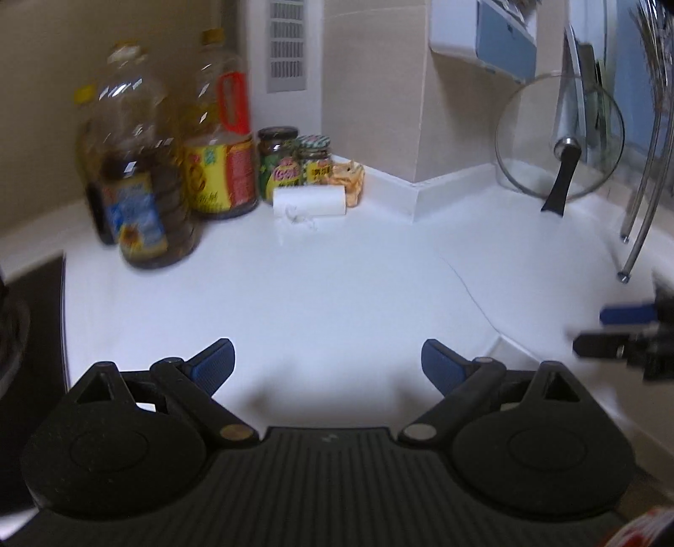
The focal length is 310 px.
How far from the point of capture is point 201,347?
0.26 m

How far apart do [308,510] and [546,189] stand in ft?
2.69

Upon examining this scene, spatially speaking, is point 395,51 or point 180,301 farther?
point 395,51

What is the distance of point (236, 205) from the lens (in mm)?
451

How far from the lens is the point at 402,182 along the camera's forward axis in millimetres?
452

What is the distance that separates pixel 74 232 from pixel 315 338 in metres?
0.49

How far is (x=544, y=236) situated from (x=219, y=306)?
0.51 m

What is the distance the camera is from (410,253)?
1.290 feet

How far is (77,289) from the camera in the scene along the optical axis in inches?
12.55

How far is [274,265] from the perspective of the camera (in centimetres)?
37.0

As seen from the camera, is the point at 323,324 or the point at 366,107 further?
the point at 366,107

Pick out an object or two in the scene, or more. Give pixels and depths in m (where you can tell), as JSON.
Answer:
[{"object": "crumpled orange wrapper", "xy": [350, 179], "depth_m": 0.471}, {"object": "dark stove", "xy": [29, 337]}, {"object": "white counter", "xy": [337, 286], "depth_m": 0.339}, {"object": "white paper roll", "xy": [309, 201], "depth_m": 0.450}, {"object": "glass pot lid", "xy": [560, 135]}]

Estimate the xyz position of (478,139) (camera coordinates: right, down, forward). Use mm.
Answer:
(280, -243, 516)

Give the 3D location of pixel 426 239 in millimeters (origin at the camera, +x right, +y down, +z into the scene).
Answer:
(134, -40, 423)

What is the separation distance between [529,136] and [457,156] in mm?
345

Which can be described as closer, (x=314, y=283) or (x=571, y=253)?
(x=314, y=283)

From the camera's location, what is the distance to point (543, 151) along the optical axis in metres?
0.62

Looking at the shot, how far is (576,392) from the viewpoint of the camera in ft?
0.21
